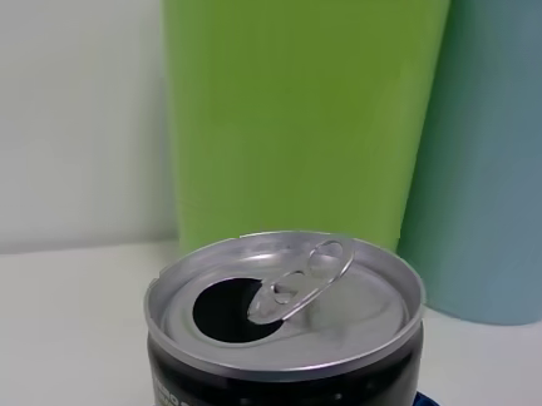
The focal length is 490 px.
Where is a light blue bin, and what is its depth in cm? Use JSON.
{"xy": [507, 181], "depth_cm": 31.2}
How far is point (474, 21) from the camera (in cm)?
28.2
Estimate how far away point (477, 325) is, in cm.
37.3
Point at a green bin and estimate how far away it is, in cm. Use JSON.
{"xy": [269, 97], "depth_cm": 23.4}
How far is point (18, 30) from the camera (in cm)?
33.6
